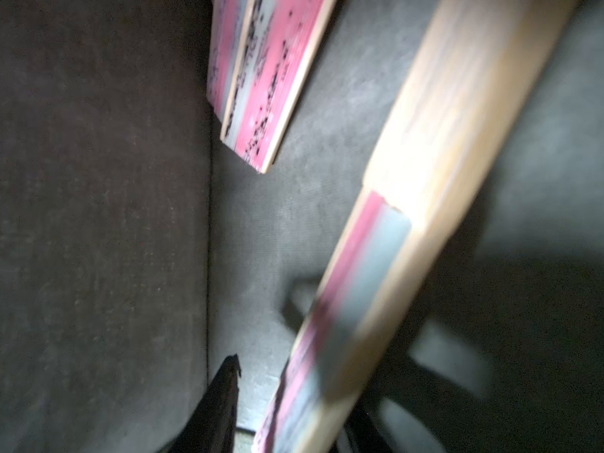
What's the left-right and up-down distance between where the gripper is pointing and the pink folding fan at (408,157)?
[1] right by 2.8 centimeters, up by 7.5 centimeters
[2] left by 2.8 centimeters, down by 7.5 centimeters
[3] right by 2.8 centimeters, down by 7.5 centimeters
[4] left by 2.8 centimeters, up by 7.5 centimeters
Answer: 1
